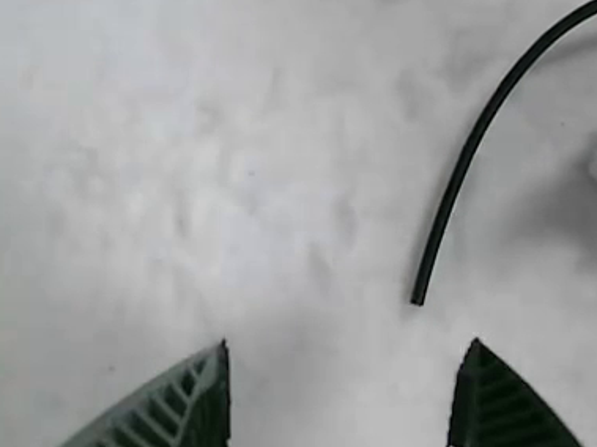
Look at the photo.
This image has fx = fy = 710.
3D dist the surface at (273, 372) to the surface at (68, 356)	5.0cm.
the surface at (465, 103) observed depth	17.6cm.
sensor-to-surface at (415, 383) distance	15.8cm.
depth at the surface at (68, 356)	16.9cm.
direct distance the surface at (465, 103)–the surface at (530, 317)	5.3cm.
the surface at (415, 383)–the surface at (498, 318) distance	2.3cm.
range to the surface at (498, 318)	16.0cm.
